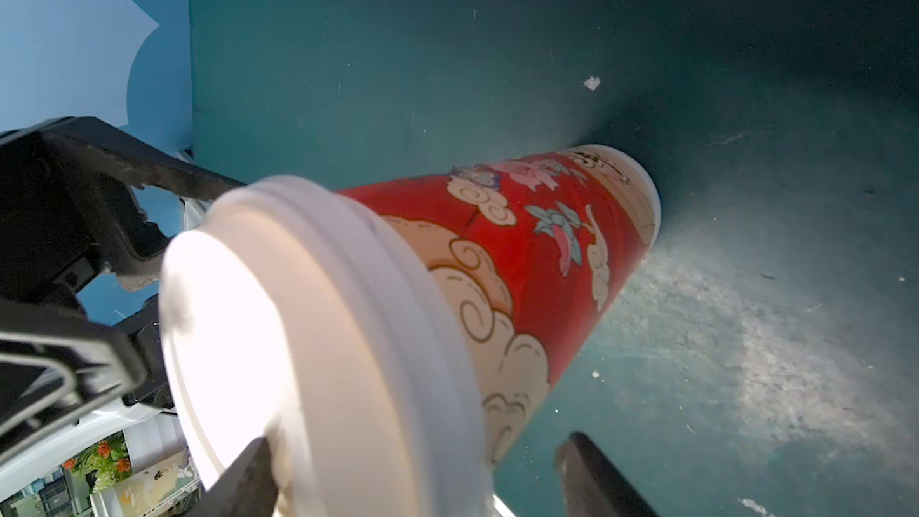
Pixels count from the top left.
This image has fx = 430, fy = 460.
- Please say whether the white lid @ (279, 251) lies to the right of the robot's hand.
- no
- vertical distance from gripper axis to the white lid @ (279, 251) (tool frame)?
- up 5 centimeters
